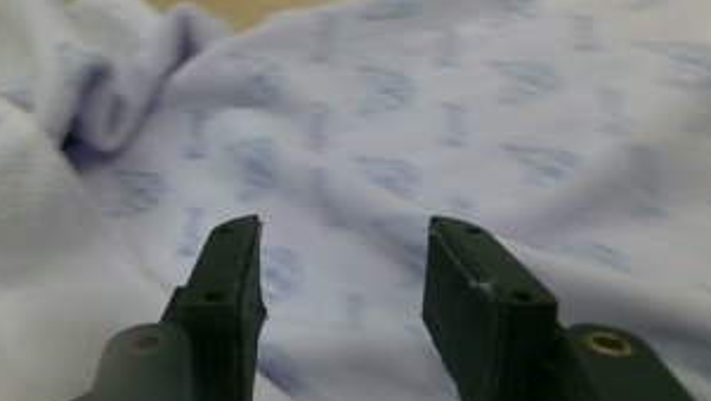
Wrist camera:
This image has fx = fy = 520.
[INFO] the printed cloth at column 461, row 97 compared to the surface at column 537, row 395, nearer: the surface at column 537, row 395
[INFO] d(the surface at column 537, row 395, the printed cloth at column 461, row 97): 181 millimeters
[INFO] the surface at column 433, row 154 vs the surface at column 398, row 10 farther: the surface at column 398, row 10
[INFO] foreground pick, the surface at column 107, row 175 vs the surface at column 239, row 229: the surface at column 239, row 229
